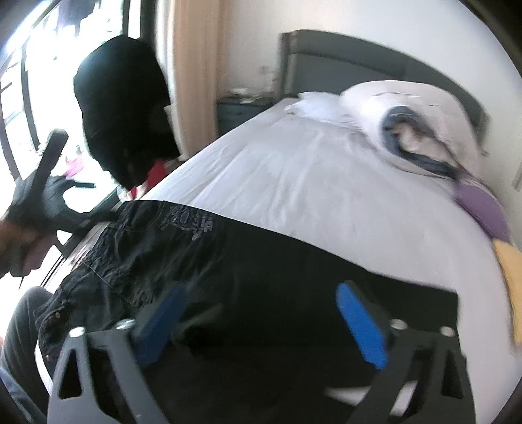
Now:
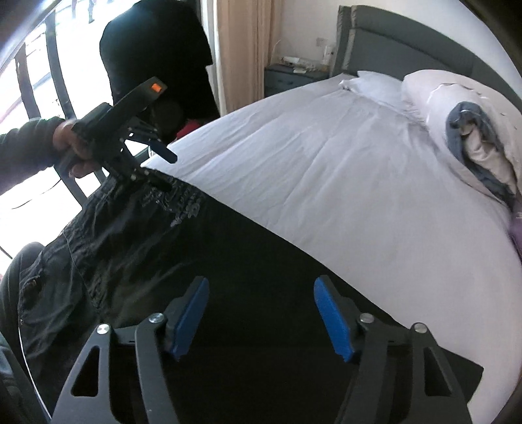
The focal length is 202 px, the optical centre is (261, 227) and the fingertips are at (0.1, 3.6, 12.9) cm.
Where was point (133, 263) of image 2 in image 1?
[171, 271]
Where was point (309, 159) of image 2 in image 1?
[277, 178]
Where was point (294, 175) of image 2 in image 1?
[270, 193]
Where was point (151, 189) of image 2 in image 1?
[165, 215]
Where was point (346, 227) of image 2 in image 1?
[316, 220]
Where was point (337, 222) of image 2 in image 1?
[309, 218]
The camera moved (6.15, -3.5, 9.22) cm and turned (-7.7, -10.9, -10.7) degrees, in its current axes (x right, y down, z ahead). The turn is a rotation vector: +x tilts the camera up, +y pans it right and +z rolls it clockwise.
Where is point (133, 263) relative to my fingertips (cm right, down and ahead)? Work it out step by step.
In image 1: (171, 271)
Lens distortion: too large to triangulate
Depth ≈ 19.2 cm
Right of the camera ≈ -14.4 cm
Down from the camera ≈ 4.0 cm
From the fingertips = (right, down, depth) − fingertips = (-14.4, 4.0, 19.2) − (0.1, 3.6, 12.9) = (-14.5, 0.4, 6.3) cm
If I closed now, would that point be between the fingertips? no
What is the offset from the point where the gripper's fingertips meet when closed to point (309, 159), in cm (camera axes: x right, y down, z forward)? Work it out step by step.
In image 1: (277, 178)
Lens distortion: too large to triangulate
Depth ≈ 30.0 cm
Right of the camera ≈ 7.7 cm
Down from the camera ≈ -10.9 cm
From the fingertips = (right, down, depth) − fingertips = (7.7, -10.9, 30.0) − (0.1, 3.6, 12.9) = (7.6, -14.5, 17.1) cm
If I closed now, would that point be between the fingertips? no
